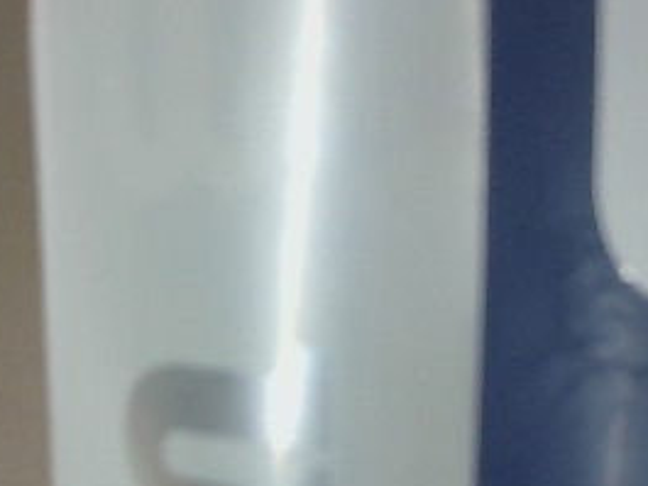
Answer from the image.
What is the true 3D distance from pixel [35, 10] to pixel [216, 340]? approximately 3.8 cm
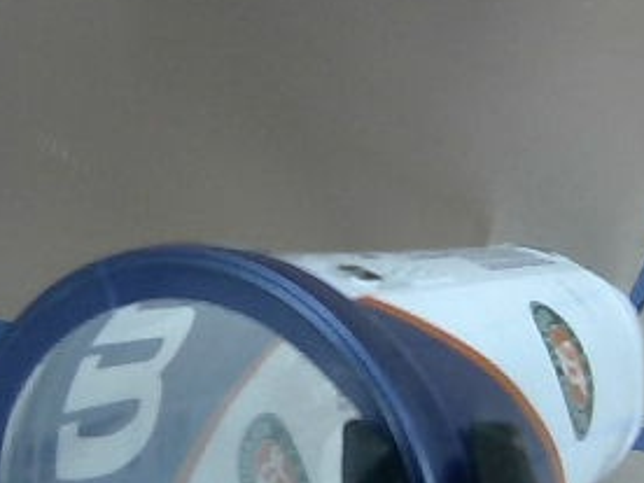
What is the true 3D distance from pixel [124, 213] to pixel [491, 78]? approximately 11.4 cm
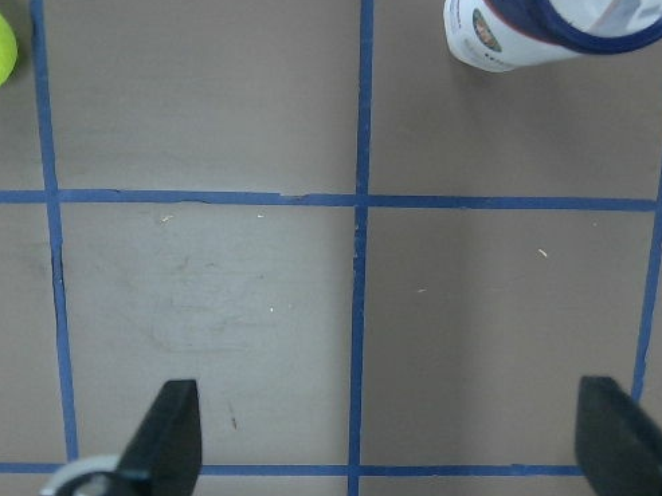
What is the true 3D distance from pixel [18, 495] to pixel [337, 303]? approximately 32.7 cm
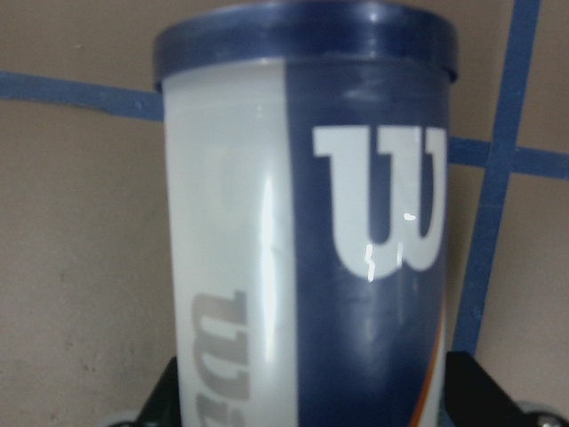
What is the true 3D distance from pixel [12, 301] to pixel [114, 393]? approximately 5.3 cm
